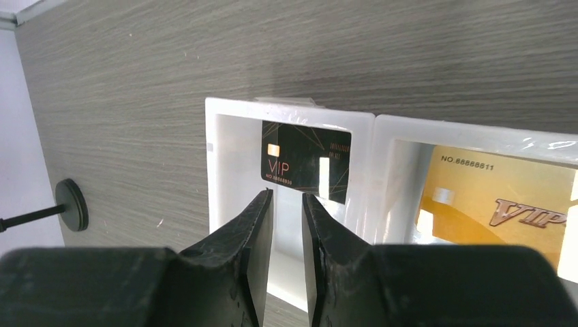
Under 20 centimetres from my fingertips to the orange-tan credit card at pixel x=498, y=199? True or false?
Answer: True
